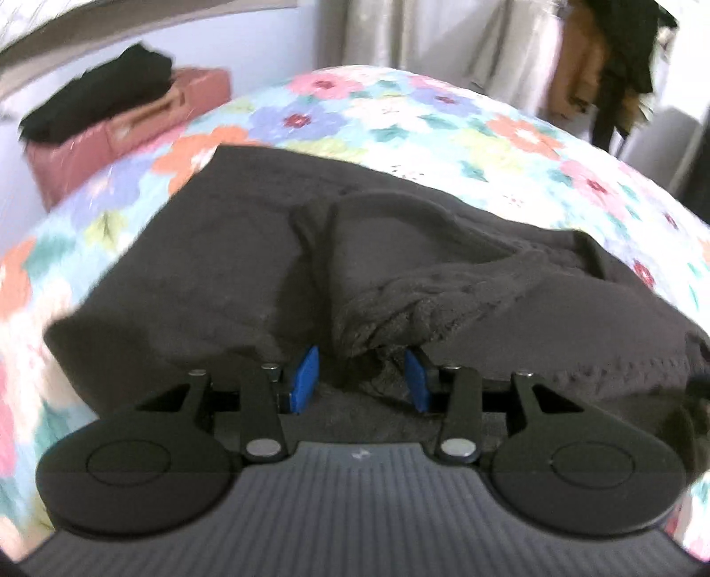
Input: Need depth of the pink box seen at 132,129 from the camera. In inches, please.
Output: Somewhere near 16.8 in.
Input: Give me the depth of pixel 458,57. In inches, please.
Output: I'd say 45.8 in.
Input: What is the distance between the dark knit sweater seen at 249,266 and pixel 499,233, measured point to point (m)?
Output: They're about 0.258 m apart.
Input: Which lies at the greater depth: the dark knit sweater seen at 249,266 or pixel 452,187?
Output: It would be pixel 452,187.
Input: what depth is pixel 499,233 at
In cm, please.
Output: Roughly 33.7 cm.
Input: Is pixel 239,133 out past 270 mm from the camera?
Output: yes
